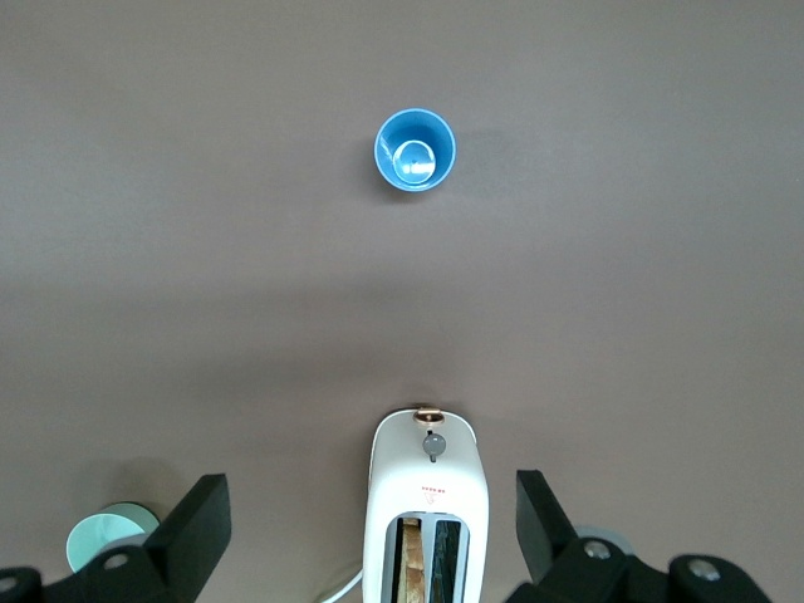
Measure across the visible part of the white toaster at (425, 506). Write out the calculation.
Physical span ≈ 12.7 cm
Edges: (368, 504), (487, 509)
Apparent span = √((487 − 368)² + (509 − 504)²) = 119 px
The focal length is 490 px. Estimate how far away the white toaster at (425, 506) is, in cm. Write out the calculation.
Distance = focal length × physical span / apparent span = 490 × 12.7 / 119 = 52.3 cm
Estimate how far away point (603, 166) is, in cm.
59.0
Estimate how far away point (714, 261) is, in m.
0.61
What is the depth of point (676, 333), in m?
0.62
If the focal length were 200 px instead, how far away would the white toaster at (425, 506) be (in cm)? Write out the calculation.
Distance = focal length × physical span / apparent span = 200 × 12.7 / 119 = 21.3 cm
